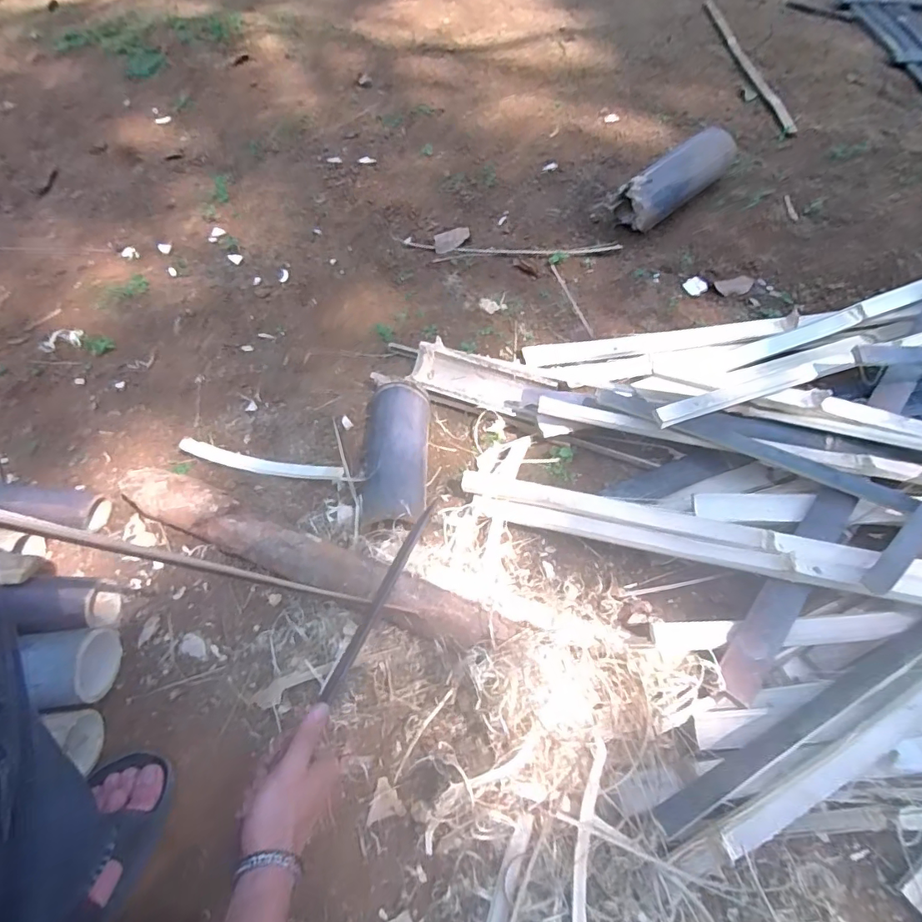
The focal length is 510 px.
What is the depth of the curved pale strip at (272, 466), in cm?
78.0
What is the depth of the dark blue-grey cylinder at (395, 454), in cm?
78.6
